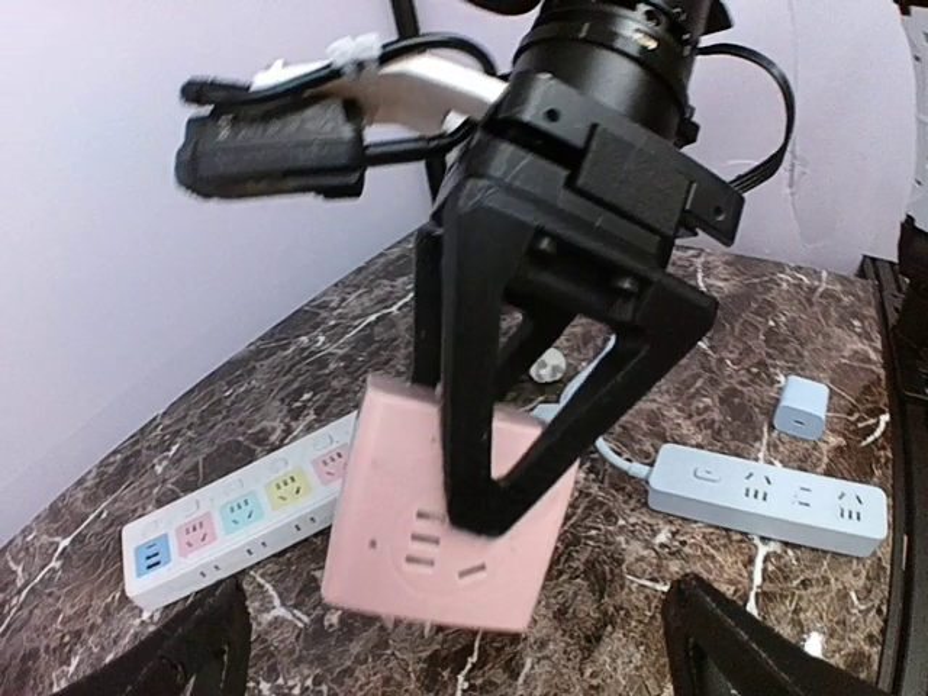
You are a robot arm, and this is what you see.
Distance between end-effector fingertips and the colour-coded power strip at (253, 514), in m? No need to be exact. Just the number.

0.30

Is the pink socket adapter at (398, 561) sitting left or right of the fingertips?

left

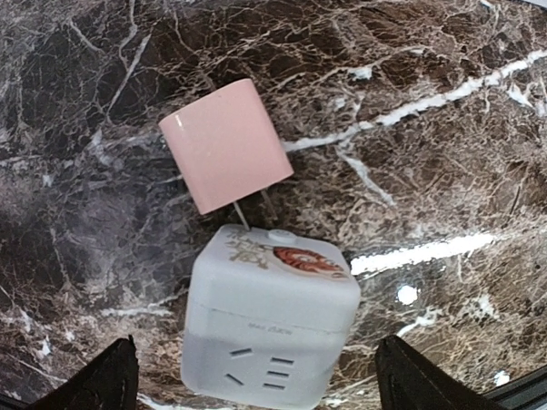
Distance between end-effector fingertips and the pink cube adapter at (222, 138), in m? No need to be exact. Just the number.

0.08

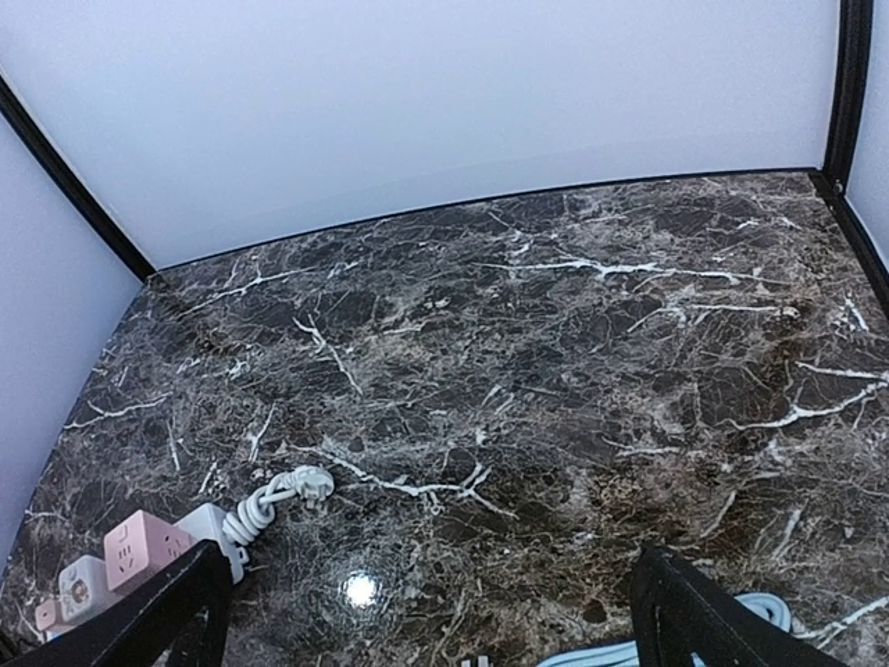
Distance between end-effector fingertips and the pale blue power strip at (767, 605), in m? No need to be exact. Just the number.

0.26

